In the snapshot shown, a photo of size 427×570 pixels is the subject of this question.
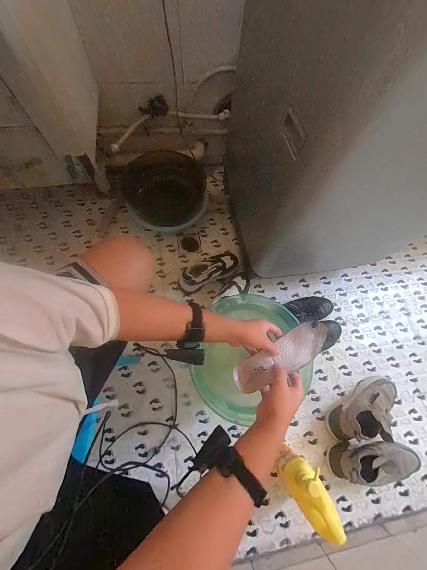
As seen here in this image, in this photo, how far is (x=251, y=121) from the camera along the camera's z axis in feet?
2.22

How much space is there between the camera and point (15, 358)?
9.05 inches

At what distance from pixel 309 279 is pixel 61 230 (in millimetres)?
1080

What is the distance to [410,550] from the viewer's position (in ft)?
1.76

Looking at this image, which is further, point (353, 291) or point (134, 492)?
point (353, 291)

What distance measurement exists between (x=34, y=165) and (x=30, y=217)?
0.43 meters

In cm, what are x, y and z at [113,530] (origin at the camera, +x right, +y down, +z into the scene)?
(-17.3, 42.3, 35.8)

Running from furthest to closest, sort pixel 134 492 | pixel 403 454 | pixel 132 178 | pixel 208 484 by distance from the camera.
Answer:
pixel 132 178 > pixel 403 454 > pixel 134 492 > pixel 208 484

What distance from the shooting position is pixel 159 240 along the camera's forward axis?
92.8 centimetres

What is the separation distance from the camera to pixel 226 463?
0.33 metres

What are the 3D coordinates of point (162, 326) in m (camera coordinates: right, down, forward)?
(-0.082, 0.068, 0.337)

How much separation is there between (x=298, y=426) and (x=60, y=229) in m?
1.19

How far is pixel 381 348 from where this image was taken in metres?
0.81

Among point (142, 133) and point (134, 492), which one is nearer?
point (134, 492)

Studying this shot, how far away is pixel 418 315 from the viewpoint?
2.837 feet

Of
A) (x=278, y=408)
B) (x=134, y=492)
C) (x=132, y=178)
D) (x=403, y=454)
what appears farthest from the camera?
(x=132, y=178)

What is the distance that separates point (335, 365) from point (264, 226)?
0.63 m

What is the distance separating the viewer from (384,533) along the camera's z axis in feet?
1.94

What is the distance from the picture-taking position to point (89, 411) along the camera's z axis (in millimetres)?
385

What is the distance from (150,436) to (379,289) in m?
1.06

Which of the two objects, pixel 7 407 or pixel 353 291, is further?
pixel 353 291

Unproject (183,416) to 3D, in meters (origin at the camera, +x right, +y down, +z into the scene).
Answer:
(-0.101, 0.438, 0.692)

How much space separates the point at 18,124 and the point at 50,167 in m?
0.11
